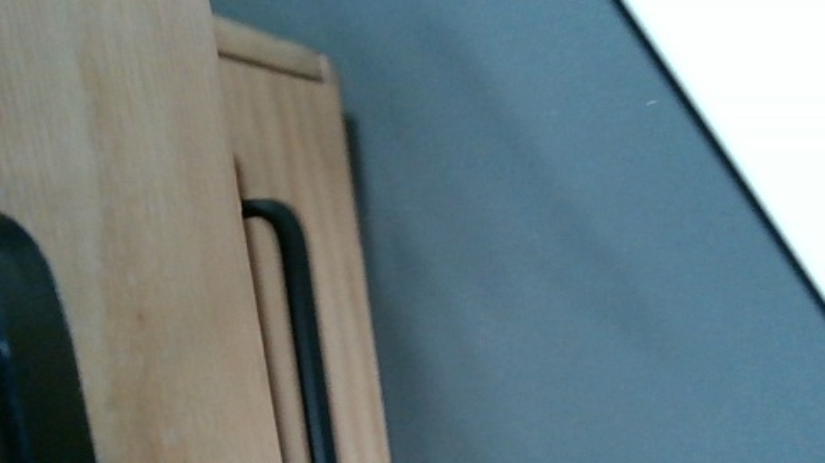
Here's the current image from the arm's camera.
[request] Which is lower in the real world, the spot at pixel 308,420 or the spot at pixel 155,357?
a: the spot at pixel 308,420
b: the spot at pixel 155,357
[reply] a
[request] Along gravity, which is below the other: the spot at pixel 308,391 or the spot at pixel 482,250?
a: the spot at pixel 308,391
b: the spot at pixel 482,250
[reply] b
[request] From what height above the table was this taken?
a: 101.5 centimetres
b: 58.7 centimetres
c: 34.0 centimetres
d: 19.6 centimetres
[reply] c
